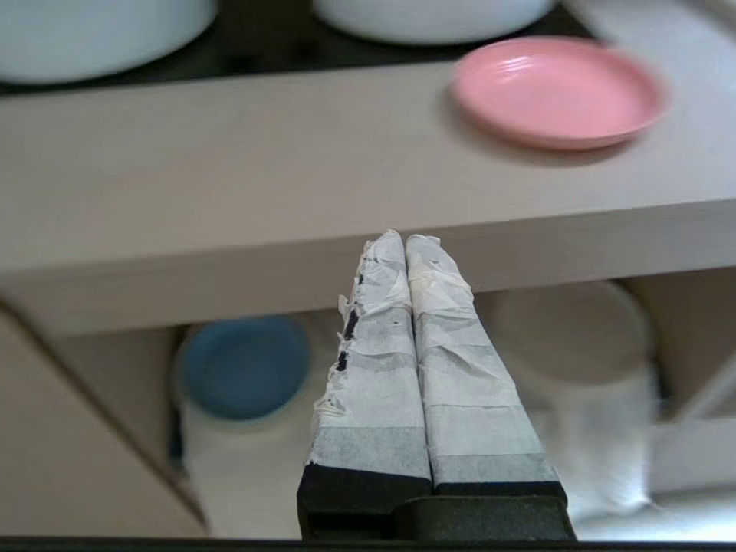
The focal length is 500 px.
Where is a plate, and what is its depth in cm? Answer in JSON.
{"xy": [555, 91], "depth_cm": 51.2}
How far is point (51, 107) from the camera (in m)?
0.519
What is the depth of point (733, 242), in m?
0.451
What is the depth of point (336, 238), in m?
0.383
